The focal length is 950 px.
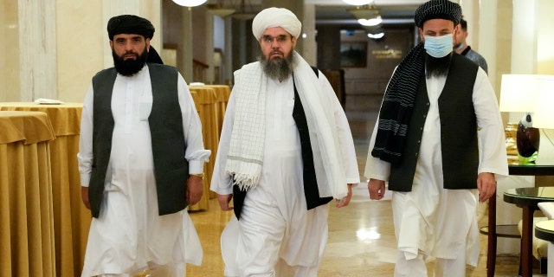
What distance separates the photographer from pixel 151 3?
986 cm

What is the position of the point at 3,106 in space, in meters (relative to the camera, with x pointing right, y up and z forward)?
(-1.73, 0.20, 5.96)

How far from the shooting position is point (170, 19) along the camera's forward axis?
23.8 meters

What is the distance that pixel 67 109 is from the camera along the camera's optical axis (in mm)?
5734

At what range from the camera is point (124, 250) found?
4773 millimetres

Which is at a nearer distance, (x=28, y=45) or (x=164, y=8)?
(x=28, y=45)

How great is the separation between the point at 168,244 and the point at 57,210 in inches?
34.9

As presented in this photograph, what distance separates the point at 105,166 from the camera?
4.77 meters

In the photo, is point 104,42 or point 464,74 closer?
point 464,74

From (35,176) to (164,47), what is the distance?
739 inches

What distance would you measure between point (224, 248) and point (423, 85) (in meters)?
1.32

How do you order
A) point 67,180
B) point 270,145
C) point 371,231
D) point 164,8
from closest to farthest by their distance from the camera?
point 270,145, point 67,180, point 371,231, point 164,8

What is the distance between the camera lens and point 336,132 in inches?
186

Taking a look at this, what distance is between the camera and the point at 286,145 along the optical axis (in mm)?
4602

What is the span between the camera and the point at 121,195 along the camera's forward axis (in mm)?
4816

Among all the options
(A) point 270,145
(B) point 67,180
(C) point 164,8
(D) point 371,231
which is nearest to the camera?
(A) point 270,145

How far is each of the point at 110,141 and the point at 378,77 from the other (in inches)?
1783

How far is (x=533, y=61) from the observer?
274 inches

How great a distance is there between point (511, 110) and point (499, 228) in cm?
85

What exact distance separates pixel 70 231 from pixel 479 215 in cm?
373

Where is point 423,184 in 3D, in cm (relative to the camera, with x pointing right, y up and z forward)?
(75, -24, 480)

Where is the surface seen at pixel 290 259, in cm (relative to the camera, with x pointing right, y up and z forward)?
(7, -61, 478)

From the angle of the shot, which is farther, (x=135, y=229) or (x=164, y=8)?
(x=164, y=8)
